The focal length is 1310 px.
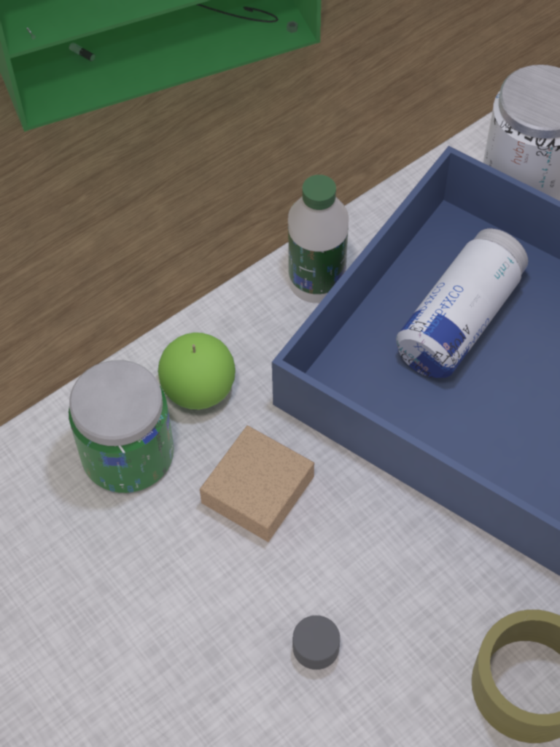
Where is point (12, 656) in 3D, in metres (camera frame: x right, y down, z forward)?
(-0.221, 0.234, 1.086)

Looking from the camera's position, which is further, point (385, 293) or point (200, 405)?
point (385, 293)

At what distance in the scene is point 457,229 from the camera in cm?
130.9

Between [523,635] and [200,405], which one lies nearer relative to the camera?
[523,635]

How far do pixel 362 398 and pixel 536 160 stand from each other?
278 millimetres

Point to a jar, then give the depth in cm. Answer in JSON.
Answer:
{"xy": [121, 426], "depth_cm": 108.4}

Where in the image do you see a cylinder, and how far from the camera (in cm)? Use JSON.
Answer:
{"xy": [316, 642], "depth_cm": 106.6}

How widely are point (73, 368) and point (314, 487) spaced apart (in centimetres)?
95.5

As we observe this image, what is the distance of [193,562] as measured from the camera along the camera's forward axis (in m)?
1.128

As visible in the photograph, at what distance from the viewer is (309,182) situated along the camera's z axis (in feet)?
3.824

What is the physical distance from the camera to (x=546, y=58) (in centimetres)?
238.1

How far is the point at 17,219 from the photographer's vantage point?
2200mm

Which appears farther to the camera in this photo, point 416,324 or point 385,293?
point 385,293

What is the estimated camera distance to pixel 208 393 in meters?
1.165

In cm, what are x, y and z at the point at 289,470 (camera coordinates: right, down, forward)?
(0.9, 8.5, 114.0)

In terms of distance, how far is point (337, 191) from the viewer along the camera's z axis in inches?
87.59

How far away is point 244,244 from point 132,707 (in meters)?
1.209

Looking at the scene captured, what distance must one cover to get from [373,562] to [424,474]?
8.7 cm

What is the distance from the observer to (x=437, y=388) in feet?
3.979
